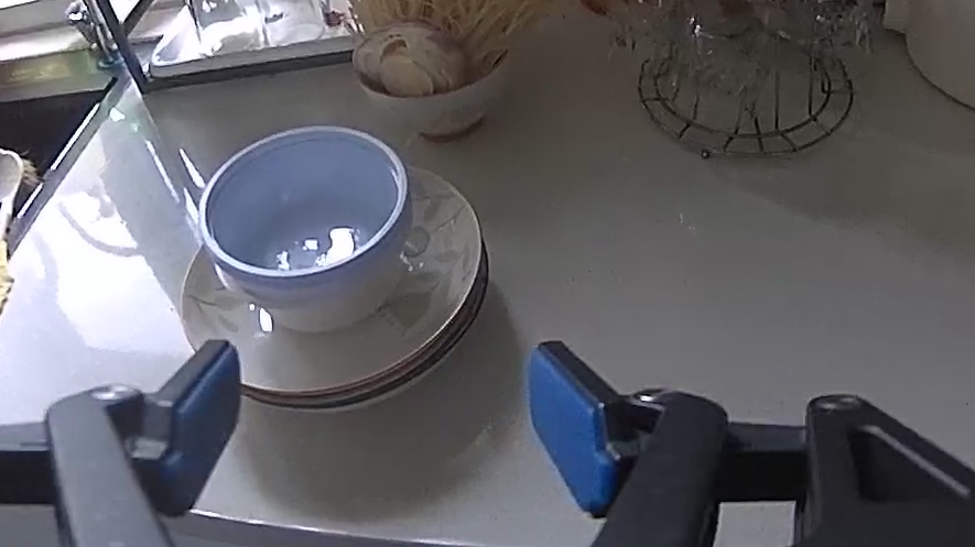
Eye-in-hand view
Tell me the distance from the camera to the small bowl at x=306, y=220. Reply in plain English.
Its depth is about 49.9 centimeters.

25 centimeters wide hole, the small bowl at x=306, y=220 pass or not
Yes

